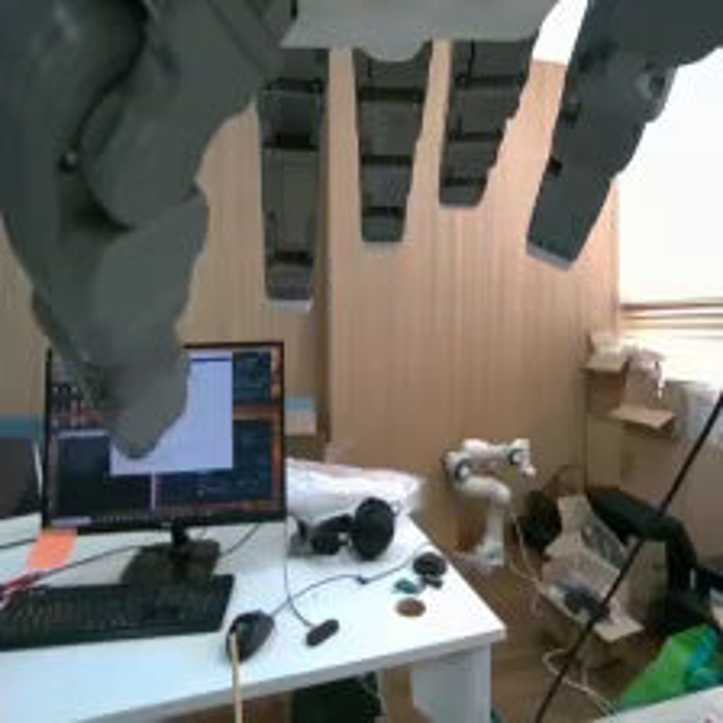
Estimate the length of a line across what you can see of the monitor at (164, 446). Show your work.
Actual size ≈ 52.8 cm
Edges: (48, 449), (283, 443)
Size in the image = √((283 − 48)² + (449 − 443)²) = 235 px
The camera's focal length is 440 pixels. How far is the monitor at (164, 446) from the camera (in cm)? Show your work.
Depth = focal length × actual size ÷ size in the image = 440 × 52.8 ÷ 235 = 98.9 cm
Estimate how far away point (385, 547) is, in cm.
105.3
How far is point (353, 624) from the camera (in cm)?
83.2
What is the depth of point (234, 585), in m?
0.94
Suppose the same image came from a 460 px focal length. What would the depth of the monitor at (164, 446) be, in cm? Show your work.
Depth = focal length × actual size ÷ size in the image = 460 × 52.8 ÷ 235 = 103.4 cm
